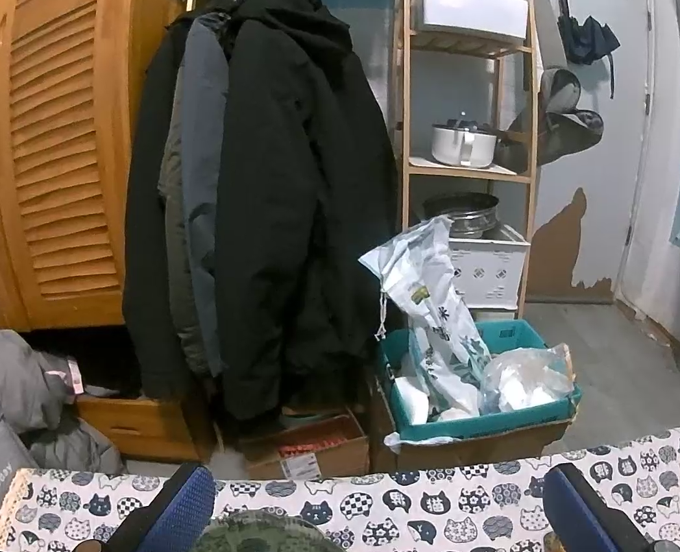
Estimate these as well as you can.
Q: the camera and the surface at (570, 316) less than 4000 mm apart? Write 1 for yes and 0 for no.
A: 1
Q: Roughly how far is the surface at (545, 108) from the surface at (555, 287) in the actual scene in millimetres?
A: 1214 mm
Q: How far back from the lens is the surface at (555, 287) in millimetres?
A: 1772 mm
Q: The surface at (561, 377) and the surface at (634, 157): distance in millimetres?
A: 1558 mm
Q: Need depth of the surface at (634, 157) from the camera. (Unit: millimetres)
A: 1491 mm
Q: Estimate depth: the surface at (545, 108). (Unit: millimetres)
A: 810 mm
